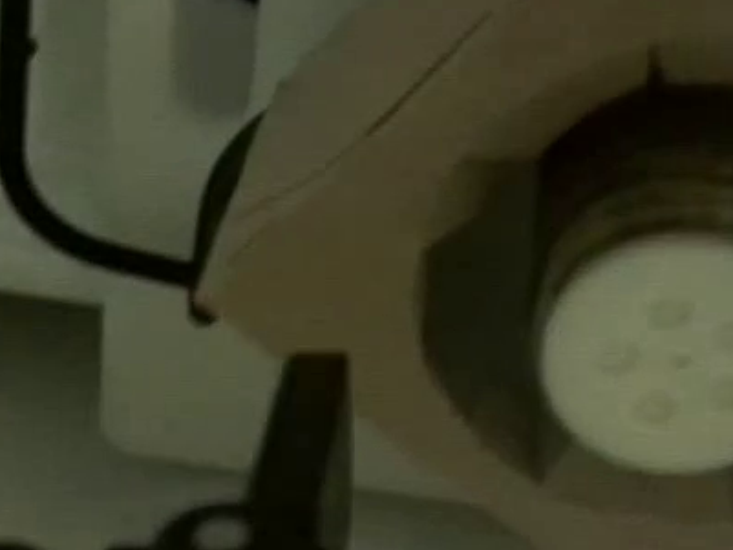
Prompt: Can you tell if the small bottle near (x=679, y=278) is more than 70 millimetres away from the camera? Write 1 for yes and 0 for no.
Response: 1

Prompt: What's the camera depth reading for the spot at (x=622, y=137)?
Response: 185 millimetres

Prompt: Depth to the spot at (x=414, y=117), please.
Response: 188 millimetres

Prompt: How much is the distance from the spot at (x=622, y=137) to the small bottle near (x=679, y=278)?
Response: 23 millimetres

